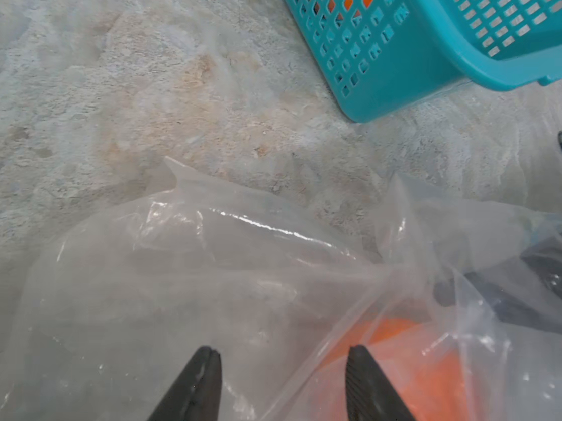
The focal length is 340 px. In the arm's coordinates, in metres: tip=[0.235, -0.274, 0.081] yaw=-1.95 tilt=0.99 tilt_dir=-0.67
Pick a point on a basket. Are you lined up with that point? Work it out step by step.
Basket: pixel (490, 1)
Spot straight below the gripper: (219, 352)
Offset right in the picture ~ 0.228 m
Offset up in the picture ~ 0.278 m
Picture right, in the arm's axes = (cos(yaw), sin(yaw)) = (cos(-1.95), sin(-1.95)) = (-0.370, -0.929)
Picture up, in the arm's axes = (-sin(yaw), cos(yaw)) = (0.929, -0.370)
Move = offset right * picture right + offset up * picture up = 0.228 * (-0.370, -0.929) + 0.278 * (0.929, -0.370) = (0.174, -0.315) m
New position = tip + move = (0.235, -0.274) + (0.174, -0.315) = (0.409, -0.589) m
Distance to move = sqrt(0.174**2 + (-0.315)**2) = 0.360 m
Lined up (within 0.02 m)? 0.360 >= 0.02, so no
